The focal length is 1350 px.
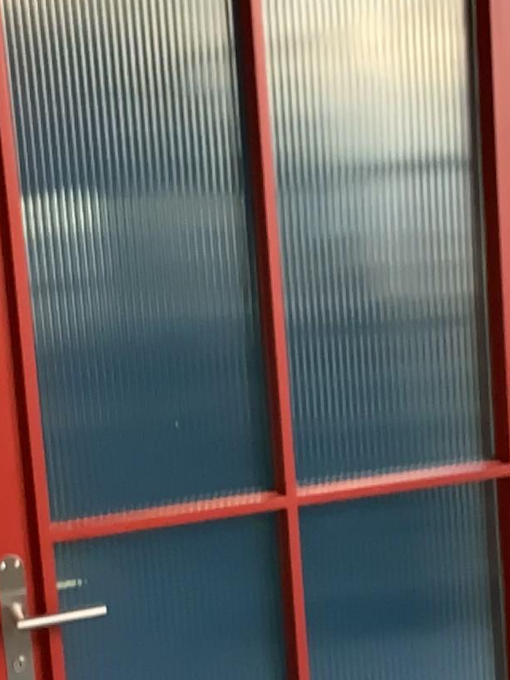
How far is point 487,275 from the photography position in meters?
2.15

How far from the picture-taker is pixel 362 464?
7.15 ft

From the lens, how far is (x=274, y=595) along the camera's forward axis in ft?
6.89

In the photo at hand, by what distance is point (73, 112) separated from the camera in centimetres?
288

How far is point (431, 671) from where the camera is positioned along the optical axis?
2173mm

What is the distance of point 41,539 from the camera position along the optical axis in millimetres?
1928

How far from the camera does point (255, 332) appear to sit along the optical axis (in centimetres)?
206

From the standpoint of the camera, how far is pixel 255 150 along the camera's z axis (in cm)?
203

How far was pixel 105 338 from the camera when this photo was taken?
198 centimetres
